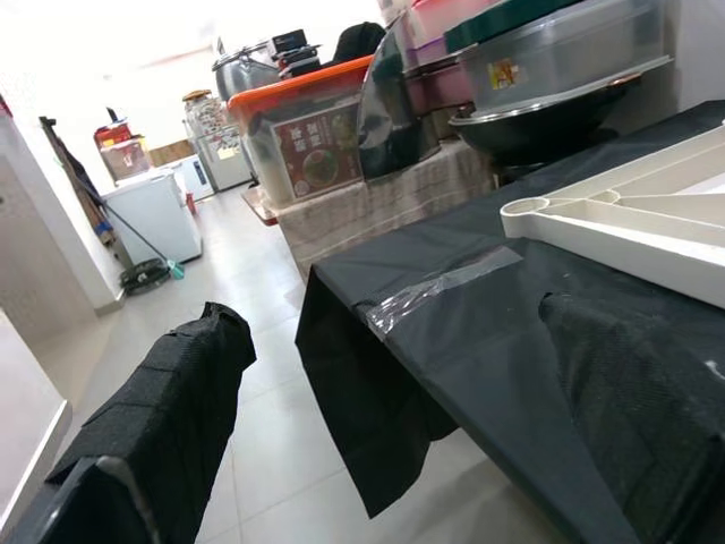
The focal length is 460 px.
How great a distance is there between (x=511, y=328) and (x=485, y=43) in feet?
2.613

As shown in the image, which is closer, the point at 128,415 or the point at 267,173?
the point at 128,415

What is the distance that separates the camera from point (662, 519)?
0.067 m

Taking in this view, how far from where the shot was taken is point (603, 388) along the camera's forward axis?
8.1 cm

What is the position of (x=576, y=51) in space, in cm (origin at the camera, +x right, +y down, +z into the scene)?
(38.5, -41.1, 85.7)

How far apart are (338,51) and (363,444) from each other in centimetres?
100.5

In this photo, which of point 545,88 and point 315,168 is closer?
point 545,88

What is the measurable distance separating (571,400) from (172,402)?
74mm

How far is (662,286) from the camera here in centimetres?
38.0

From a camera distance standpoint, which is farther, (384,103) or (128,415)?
(384,103)

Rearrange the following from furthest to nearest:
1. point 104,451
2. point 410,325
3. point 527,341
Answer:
point 410,325
point 527,341
point 104,451

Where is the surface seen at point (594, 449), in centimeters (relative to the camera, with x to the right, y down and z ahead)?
(4.0, 3.2, 8.3)

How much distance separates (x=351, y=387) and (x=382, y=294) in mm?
324

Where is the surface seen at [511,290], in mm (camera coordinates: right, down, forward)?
(137, 18, 444)

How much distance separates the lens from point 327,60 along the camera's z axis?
1260 mm

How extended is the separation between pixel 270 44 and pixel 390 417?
93.9 centimetres

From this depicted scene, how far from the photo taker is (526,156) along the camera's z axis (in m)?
0.978

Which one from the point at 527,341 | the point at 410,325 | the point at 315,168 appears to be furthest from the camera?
the point at 315,168

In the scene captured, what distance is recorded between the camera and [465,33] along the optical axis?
0.956 m

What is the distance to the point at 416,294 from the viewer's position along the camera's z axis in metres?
0.498

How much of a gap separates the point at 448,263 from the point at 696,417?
488 millimetres

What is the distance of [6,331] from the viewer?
1723mm

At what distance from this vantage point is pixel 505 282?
1.513ft
